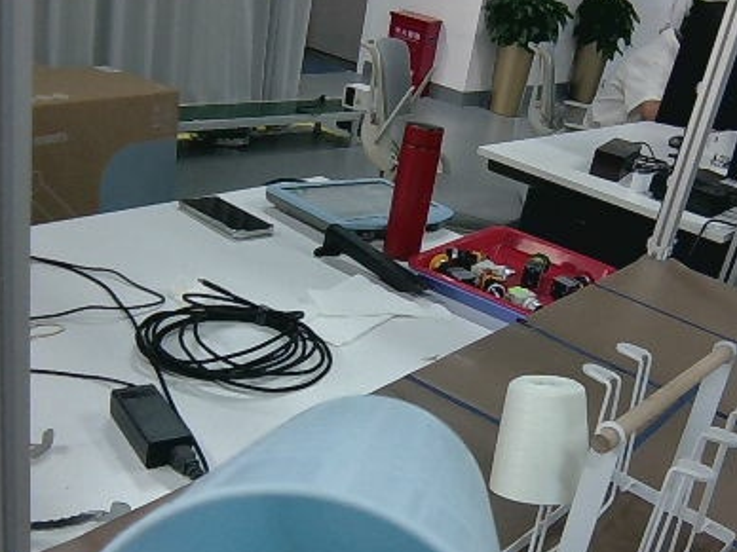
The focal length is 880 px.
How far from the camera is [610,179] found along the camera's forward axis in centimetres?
218.8

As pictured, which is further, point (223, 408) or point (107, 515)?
point (223, 408)

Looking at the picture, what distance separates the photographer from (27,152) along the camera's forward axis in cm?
47.8

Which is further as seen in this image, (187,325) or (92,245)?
(92,245)

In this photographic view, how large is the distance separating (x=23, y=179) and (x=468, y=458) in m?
0.358

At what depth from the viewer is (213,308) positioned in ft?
3.813

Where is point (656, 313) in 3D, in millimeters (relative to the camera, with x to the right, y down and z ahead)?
(412, 54, 1233)

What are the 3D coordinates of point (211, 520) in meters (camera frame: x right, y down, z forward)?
(-0.034, 0.053, 0.191)

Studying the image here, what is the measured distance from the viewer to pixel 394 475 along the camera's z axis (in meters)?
0.159

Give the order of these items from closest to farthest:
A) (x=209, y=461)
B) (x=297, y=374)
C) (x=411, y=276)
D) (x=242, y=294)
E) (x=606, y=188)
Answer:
(x=209, y=461), (x=297, y=374), (x=242, y=294), (x=411, y=276), (x=606, y=188)

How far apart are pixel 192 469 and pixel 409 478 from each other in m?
0.718

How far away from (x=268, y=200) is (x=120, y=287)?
0.459 m

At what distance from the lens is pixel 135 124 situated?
329.7 cm

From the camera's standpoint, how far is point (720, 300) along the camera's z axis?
1.331 meters

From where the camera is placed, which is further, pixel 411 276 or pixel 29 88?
pixel 411 276

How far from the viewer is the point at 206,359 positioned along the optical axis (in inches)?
41.30

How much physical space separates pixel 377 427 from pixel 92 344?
3.077ft

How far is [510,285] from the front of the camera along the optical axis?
1399 millimetres

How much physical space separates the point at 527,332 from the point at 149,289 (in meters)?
0.510

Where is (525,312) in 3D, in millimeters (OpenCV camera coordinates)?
(230, 53, 1278)

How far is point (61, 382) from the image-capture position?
97.8 centimetres

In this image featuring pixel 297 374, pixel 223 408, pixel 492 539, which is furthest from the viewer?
pixel 297 374

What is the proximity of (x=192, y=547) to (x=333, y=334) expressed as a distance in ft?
3.273
